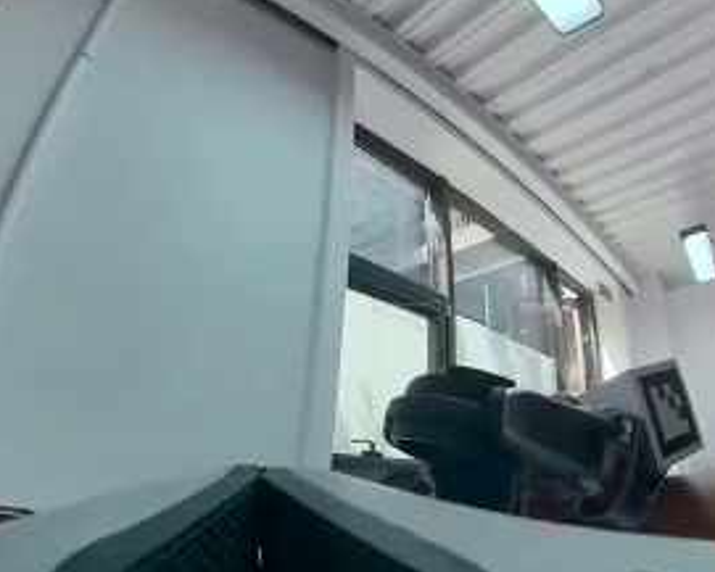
more distant: the point at (534, 130) or the point at (222, 267):
the point at (534, 130)
the point at (346, 441) depth value:
5.3 feet
front-most of the point at (170, 185), the point at (597, 188):
the point at (170, 185)
farther one between the point at (104, 180) and the point at (542, 309):
the point at (542, 309)
